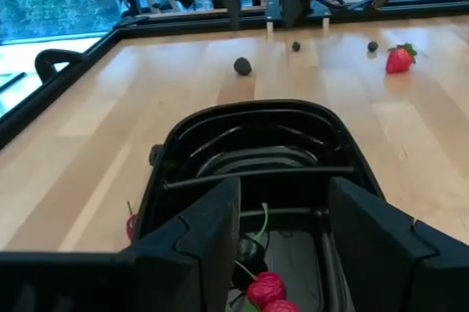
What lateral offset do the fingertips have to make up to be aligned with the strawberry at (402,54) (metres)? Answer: Just about 0.182 metres to the right.
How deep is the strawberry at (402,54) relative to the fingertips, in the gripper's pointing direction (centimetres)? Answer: Something like 34.5 centimetres.
